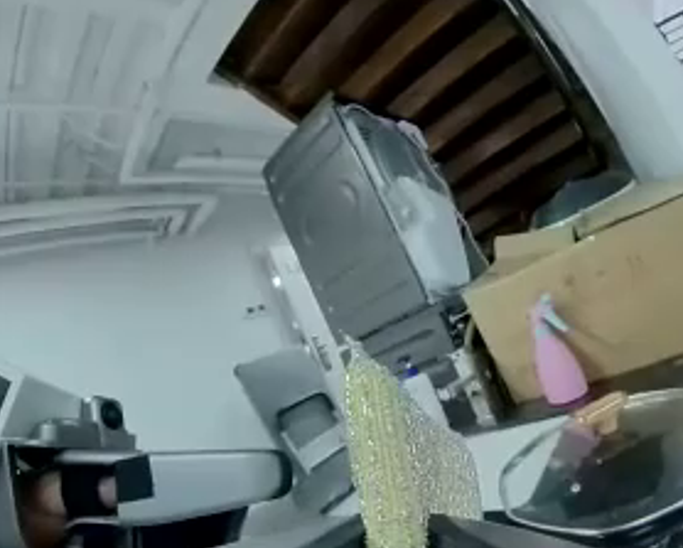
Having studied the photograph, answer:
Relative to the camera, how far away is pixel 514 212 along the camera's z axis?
2663mm

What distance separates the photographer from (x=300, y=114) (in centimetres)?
221.4

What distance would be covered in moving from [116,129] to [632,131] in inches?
102.07

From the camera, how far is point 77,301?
216.7 centimetres

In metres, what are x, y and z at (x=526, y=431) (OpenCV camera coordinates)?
(0.335, 0.285, 0.580)

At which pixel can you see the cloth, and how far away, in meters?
(389, 536), 0.080 meters

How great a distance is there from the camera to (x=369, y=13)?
1.663 m

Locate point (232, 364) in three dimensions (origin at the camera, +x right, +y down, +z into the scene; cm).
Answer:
(-79.2, 63.1, 260.0)

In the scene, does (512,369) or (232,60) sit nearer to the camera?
(512,369)

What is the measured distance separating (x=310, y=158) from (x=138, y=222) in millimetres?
1758

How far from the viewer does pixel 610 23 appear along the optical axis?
670 mm

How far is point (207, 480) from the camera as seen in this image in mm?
140

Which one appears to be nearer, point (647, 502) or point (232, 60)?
point (647, 502)

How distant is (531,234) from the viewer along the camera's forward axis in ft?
3.700

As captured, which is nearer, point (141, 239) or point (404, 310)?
point (404, 310)

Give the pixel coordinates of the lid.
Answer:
(640, 458)

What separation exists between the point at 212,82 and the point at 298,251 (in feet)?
3.648

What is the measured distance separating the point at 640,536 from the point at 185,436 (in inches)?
95.77

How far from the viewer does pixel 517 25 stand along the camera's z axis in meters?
1.612
